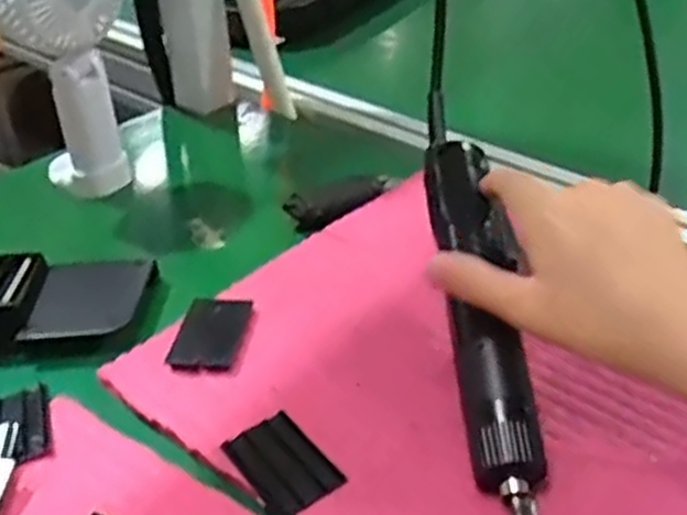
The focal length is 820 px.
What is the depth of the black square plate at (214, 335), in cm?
46.0
